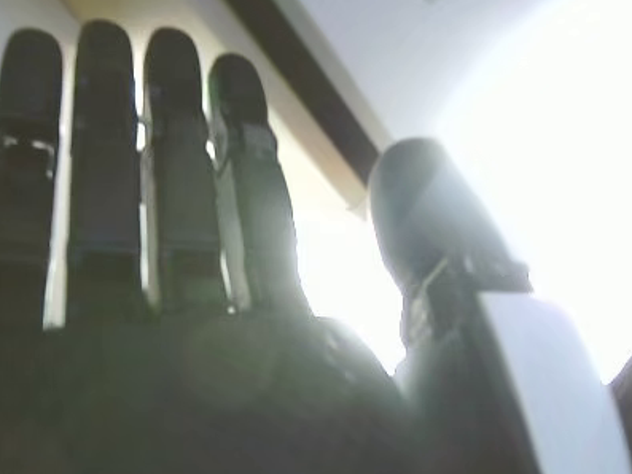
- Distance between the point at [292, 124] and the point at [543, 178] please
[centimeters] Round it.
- ~40 centimeters
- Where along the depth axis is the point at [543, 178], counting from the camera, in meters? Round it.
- ~0.54 meters
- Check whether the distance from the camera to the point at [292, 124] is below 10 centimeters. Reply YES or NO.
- NO
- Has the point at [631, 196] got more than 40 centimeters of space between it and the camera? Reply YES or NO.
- YES
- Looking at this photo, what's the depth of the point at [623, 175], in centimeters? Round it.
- ~59 centimeters
